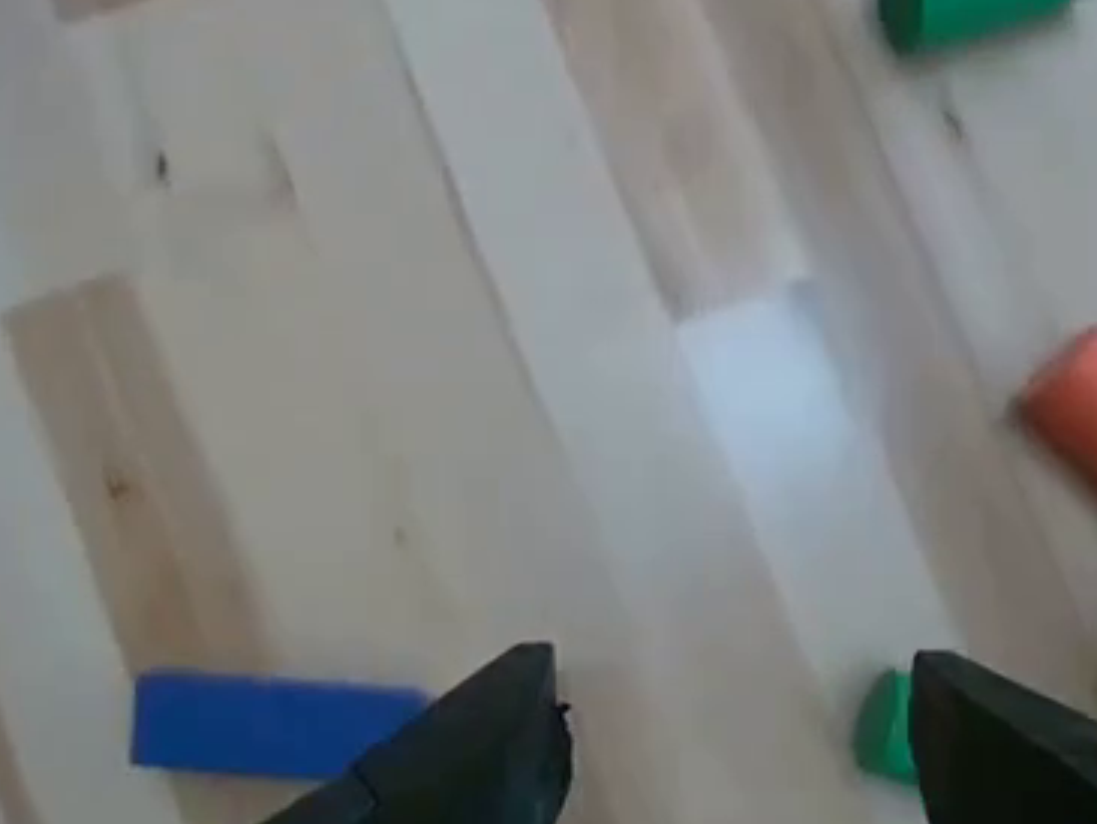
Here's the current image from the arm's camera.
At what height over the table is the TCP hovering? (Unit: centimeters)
17 cm
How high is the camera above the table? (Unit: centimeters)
28 cm
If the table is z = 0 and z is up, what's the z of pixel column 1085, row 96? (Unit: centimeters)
0 cm
